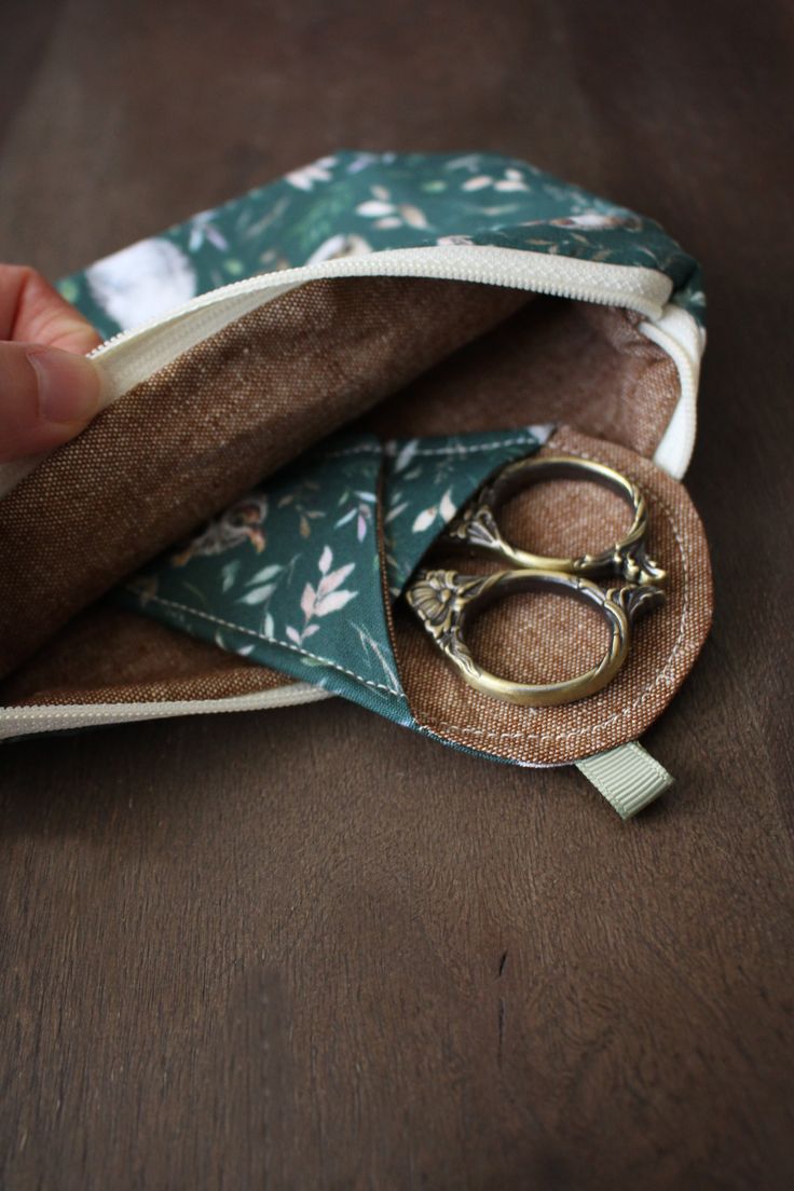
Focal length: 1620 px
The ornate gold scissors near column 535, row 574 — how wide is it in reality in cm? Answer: 4.6 cm.
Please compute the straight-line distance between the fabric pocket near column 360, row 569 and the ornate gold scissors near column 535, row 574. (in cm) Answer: 3.4 cm.
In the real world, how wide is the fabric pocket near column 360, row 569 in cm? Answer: 5.7 cm.
